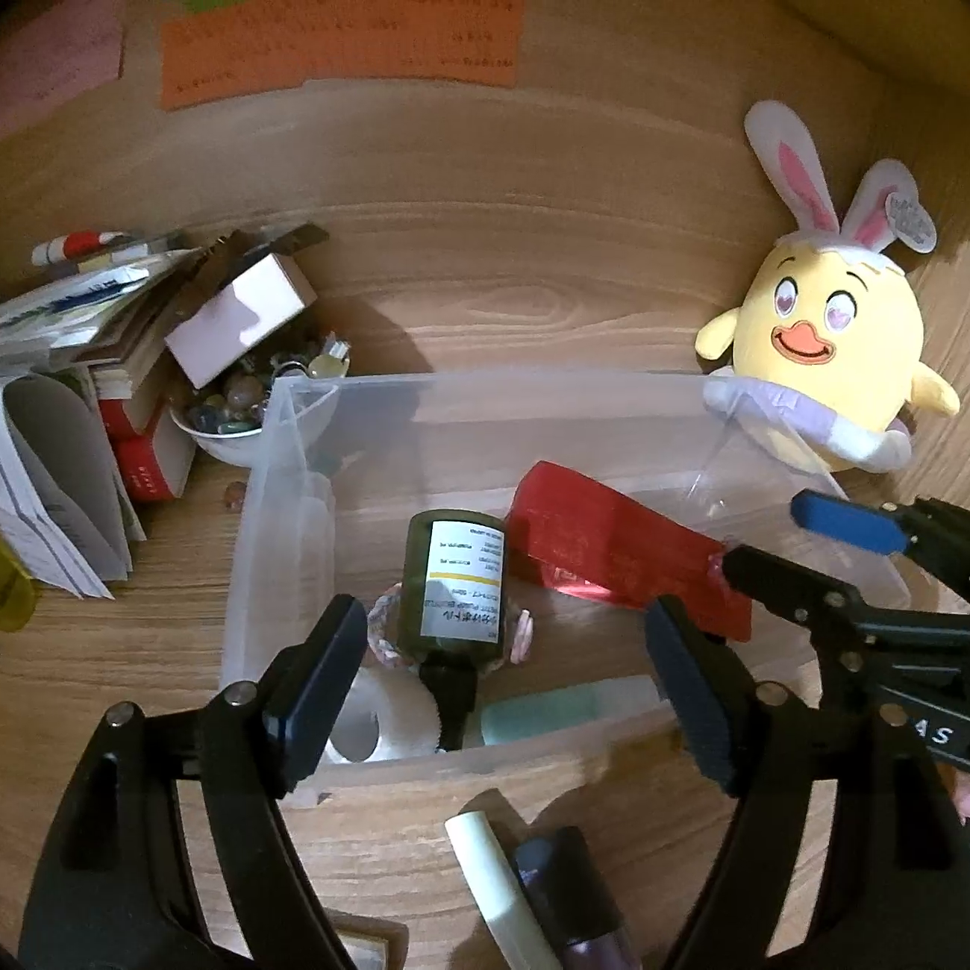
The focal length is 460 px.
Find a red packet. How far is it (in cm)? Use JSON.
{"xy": [583, 540], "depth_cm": 20.0}
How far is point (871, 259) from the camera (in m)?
0.207
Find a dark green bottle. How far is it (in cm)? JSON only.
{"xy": [451, 594], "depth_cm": 15.2}
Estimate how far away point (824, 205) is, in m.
0.228
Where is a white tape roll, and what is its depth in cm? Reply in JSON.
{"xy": [389, 718], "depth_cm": 12.4}
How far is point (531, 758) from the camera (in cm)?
9.5
